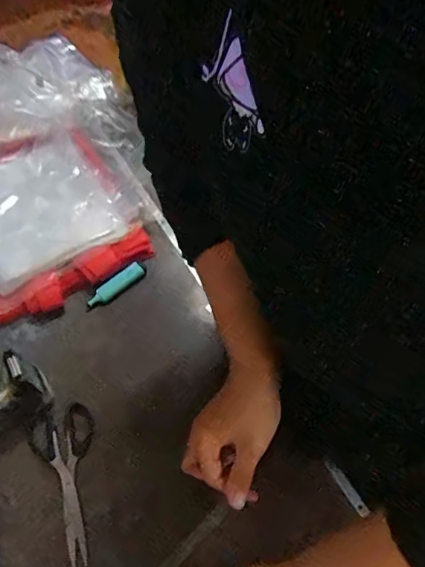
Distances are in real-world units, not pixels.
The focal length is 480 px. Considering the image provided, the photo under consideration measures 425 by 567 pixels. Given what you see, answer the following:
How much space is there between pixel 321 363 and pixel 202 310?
0.236m

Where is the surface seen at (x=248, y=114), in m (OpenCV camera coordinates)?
(0.018, -0.087, 0.272)

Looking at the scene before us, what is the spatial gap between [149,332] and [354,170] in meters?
0.353

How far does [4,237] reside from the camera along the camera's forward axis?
720mm

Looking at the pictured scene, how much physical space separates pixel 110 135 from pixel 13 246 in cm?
24.1

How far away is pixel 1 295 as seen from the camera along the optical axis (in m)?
0.672

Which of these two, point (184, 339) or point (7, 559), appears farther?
point (184, 339)

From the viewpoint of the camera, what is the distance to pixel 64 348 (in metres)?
0.672

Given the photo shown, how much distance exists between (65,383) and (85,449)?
0.328ft

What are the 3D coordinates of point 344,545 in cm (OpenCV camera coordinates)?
(11.5, 22.7, 39.0)

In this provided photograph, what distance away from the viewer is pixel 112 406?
2.084ft

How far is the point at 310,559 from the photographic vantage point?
1.282 feet

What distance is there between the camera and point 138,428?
61.5cm

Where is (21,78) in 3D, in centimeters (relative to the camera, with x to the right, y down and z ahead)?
(-32.7, -34.0, 84.9)

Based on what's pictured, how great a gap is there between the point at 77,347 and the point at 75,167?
309 millimetres

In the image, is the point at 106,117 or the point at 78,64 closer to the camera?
the point at 106,117

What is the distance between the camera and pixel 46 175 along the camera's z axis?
2.655 feet

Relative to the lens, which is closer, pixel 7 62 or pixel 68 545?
pixel 68 545

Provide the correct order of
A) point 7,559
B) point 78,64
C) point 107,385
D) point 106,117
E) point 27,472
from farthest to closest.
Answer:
point 78,64
point 106,117
point 107,385
point 27,472
point 7,559

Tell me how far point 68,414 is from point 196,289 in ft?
0.858

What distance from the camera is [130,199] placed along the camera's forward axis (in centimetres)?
76.1

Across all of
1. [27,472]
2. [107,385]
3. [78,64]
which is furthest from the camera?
[78,64]

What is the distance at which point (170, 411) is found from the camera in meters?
0.634
